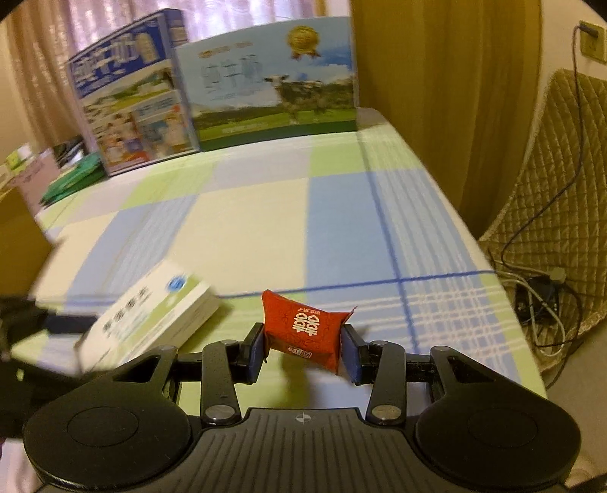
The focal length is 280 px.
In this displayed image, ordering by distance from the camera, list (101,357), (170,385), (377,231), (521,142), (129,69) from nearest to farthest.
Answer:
1. (170,385)
2. (101,357)
3. (377,231)
4. (129,69)
5. (521,142)

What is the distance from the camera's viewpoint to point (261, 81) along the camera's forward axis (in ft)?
1.229

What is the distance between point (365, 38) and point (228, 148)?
351 millimetres

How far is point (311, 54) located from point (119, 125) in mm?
364

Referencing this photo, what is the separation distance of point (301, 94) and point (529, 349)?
0.441m

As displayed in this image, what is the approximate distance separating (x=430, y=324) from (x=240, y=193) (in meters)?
0.264

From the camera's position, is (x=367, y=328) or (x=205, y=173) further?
(x=205, y=173)

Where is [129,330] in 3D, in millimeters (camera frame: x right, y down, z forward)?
(-128, 51, 179)

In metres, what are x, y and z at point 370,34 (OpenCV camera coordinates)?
(0.135, -0.448, 0.413)

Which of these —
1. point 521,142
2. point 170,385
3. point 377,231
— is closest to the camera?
point 170,385

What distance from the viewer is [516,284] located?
0.532 meters

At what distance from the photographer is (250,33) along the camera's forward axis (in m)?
0.314

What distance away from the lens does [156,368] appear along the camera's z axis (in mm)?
71

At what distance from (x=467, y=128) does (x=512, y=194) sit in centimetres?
21.4

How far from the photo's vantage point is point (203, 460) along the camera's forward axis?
41mm

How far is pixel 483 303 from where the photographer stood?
192 mm

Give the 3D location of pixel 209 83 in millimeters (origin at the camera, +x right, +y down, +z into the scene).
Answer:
(-147, -286, 371)

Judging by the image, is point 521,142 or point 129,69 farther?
point 521,142

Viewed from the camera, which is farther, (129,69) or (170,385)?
(129,69)

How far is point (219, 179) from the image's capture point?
0.376 meters

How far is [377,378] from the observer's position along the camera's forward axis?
73mm

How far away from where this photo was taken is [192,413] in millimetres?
158

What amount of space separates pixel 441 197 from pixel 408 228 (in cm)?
7.5
